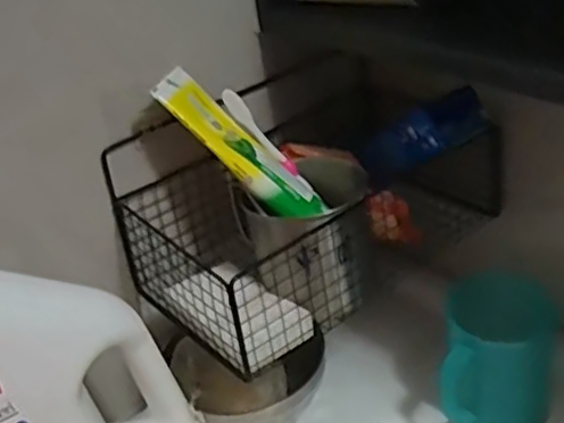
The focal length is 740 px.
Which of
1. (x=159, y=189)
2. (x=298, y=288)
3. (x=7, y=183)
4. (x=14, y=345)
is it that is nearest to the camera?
(x=14, y=345)

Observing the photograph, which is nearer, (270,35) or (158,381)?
(158,381)

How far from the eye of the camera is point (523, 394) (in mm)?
543

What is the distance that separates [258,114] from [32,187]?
28.6 centimetres

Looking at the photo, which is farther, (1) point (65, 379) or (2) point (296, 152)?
(2) point (296, 152)

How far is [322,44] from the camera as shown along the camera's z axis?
0.63m

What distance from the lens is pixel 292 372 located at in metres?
0.62

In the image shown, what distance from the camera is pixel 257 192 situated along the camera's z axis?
527 millimetres

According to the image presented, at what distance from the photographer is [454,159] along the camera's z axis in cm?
58.7

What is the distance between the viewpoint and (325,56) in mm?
640

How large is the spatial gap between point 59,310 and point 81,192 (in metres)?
0.40

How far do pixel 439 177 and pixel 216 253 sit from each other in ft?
0.65

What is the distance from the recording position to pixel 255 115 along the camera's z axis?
61.0 centimetres

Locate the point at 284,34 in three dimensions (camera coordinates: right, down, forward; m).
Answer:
(0.002, -0.144, 0.602)

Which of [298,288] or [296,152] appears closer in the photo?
[298,288]

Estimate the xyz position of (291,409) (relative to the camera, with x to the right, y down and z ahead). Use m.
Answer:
(0.007, 0.148, 0.549)

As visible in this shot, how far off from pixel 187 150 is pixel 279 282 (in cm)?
15.4

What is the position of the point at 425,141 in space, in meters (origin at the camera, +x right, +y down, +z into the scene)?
(0.103, -0.050, 0.524)

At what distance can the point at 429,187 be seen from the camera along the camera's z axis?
0.59 metres

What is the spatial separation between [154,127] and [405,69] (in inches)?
10.09

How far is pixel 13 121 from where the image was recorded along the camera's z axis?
2.157ft

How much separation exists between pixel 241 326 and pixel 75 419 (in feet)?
0.37

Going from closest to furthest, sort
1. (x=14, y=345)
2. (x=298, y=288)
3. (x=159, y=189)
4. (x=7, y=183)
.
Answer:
(x=14, y=345) → (x=298, y=288) → (x=159, y=189) → (x=7, y=183)
